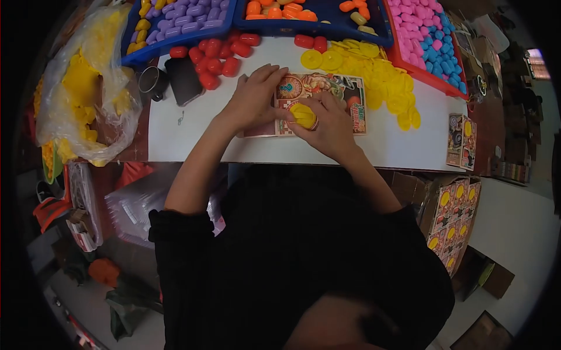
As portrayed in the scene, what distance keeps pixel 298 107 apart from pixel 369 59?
0.798 ft

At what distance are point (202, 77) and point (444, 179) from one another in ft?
2.535

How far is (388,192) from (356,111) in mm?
170

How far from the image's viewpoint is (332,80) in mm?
310

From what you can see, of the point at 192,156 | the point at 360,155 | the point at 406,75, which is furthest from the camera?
the point at 406,75

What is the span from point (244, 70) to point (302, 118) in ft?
0.621

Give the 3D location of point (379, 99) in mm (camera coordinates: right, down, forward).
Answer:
(218, -189, 386)

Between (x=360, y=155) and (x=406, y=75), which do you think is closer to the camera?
(x=360, y=155)

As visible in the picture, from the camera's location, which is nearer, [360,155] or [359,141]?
[360,155]

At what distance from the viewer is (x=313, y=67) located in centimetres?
35.9

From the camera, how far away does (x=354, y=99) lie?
32.9 cm

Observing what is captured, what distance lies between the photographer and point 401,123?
0.405 m

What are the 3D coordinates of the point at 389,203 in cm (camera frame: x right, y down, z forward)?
(18.6, 5.6, 30.6)

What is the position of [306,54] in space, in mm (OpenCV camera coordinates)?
(31, -275, 346)

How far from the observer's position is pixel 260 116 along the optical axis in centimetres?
25.6

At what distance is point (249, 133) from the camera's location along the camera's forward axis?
0.323 meters

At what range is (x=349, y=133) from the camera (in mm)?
284

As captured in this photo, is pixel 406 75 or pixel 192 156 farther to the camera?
pixel 406 75

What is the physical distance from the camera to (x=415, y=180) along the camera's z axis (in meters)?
0.535

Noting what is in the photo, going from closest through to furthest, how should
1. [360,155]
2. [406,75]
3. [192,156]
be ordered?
[192,156], [360,155], [406,75]

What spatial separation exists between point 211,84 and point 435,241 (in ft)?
2.835

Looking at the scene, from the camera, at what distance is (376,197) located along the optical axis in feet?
0.982

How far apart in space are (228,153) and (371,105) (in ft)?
1.170
